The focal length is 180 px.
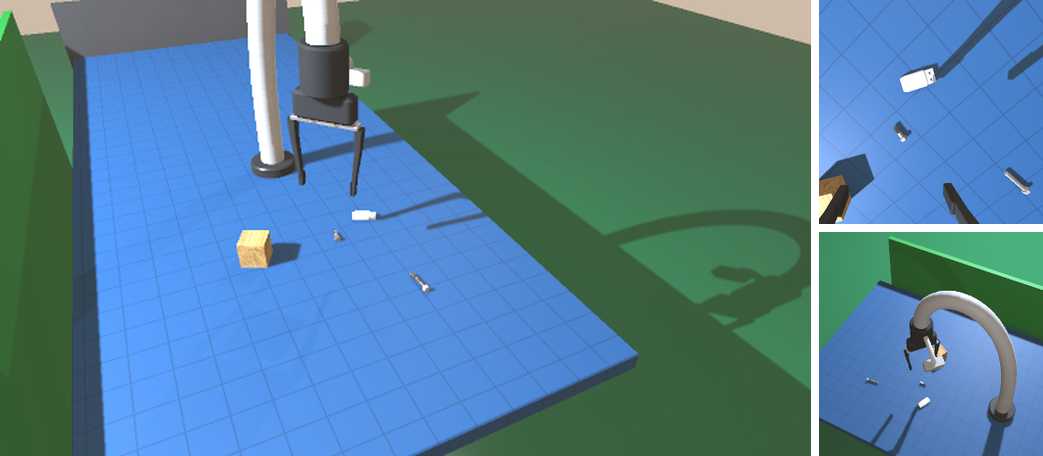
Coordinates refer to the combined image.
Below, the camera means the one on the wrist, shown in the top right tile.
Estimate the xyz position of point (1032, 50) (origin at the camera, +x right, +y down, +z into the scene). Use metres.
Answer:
(0.120, -0.076, 0.248)

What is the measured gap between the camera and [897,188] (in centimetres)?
26.2

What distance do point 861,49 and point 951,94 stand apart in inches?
5.03

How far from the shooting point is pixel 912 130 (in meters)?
0.247

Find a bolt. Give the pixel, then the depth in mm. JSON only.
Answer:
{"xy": [900, 134], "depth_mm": 237}

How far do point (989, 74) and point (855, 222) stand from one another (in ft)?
0.953

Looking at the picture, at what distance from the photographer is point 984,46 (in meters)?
0.238

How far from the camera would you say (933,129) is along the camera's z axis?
251 mm

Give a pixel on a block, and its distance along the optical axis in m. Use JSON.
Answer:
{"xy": [822, 198], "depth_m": 0.204}

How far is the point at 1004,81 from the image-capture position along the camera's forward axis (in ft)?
0.825

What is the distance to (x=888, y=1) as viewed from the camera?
0.682 ft

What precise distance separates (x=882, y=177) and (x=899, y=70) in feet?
0.503

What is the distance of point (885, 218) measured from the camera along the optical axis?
0.887 feet

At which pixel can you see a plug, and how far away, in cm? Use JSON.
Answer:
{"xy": [918, 79], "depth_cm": 22.4}

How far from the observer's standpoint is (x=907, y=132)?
246mm

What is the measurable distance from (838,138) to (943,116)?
0.148 meters

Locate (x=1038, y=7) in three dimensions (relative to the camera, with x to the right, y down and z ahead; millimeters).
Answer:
(121, -122, 238)
